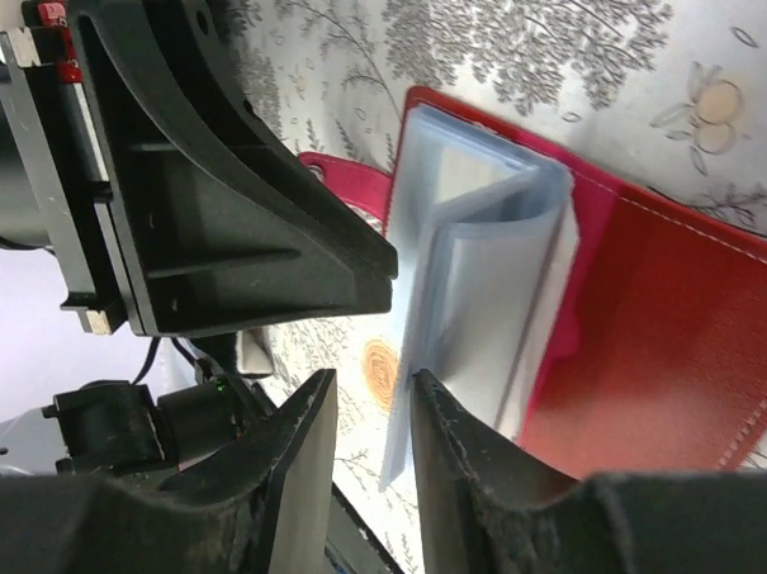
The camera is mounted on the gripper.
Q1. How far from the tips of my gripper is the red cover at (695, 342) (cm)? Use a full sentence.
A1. The red cover at (695, 342) sits 8.5cm from the gripper's fingertips.

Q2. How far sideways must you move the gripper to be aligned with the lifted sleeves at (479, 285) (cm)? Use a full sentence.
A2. The TCP must translate sideways to align with the lifted sleeves at (479, 285), by 2.9cm right.

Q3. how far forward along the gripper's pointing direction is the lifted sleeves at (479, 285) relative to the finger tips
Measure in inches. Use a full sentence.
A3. Moving straight along its axis, the tool tip reaches the level of the lifted sleeves at (479, 285) after 0.8in.

